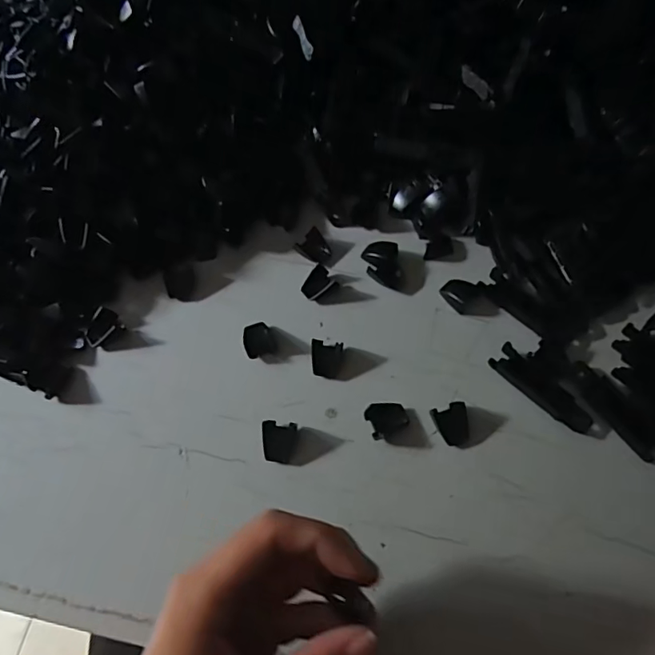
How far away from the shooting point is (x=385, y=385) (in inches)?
12.48

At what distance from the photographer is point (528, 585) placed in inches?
10.40

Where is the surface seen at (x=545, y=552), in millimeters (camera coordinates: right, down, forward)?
(114, 118, 271)

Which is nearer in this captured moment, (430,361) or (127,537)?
(127,537)

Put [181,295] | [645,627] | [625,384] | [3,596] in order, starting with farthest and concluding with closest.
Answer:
[181,295]
[625,384]
[3,596]
[645,627]

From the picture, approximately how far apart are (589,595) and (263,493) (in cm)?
17.4

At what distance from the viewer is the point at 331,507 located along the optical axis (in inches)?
11.23

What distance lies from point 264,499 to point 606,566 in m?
0.181

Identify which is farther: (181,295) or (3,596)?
(181,295)

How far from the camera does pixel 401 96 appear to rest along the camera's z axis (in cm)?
38.0

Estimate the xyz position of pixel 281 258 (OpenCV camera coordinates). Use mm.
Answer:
(-32, -47, 363)

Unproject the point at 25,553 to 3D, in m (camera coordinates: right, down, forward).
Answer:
(-0.162, 0.121, 0.283)

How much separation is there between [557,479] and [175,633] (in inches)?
8.25

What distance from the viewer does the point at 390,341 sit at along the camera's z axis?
1.086ft

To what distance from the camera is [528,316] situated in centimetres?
33.0

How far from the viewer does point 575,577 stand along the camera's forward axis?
0.264m

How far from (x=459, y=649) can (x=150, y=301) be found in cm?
27.1

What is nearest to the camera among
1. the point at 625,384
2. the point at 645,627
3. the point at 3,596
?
the point at 645,627

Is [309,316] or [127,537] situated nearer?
[127,537]

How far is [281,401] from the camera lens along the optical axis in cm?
31.5

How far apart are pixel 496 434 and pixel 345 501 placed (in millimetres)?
94

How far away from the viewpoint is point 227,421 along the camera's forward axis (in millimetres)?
310

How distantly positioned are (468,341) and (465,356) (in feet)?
0.037
